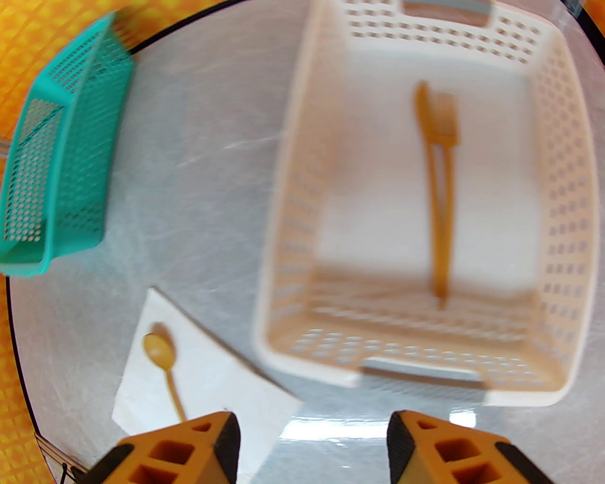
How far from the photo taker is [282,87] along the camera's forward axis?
0.277m

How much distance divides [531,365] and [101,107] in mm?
512

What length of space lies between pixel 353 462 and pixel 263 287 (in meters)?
0.195

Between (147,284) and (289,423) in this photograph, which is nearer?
(289,423)

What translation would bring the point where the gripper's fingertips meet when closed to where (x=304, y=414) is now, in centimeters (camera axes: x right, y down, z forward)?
(-0.4, 9.0, 17.2)

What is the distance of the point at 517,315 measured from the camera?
0.705 ft

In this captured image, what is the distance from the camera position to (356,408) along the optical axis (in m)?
0.250

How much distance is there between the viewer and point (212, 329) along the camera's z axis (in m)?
0.289

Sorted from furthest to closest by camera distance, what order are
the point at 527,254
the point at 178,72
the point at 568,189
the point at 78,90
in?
the point at 178,72 > the point at 78,90 > the point at 527,254 > the point at 568,189

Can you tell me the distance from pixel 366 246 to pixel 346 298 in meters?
0.044

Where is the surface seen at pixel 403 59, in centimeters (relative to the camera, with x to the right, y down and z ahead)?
(9.1, -18.9, 24.3)

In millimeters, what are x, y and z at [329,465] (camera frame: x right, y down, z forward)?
(22, 196, 254)

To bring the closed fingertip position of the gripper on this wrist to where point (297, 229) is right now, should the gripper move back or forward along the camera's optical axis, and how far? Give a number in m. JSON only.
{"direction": "forward", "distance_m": 0.126}

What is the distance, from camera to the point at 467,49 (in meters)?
0.210

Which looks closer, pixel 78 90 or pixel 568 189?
pixel 568 189

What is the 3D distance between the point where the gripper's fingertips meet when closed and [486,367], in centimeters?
15.4

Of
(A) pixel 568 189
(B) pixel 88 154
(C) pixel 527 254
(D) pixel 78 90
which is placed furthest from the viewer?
(B) pixel 88 154

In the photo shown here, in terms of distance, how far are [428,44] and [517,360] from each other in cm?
28.2

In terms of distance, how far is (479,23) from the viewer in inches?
6.90

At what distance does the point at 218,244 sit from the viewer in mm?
289

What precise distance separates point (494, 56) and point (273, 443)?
0.425 meters

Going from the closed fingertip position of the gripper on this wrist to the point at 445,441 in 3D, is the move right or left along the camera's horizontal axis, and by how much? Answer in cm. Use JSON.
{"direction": "right", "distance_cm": 3.4}

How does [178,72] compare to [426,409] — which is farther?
[178,72]

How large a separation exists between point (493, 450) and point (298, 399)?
0.743 feet

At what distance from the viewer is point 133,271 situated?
32.1cm

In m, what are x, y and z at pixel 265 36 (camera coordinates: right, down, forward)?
(-0.047, -0.253, 0.287)

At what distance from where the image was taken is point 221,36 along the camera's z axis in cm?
30.4
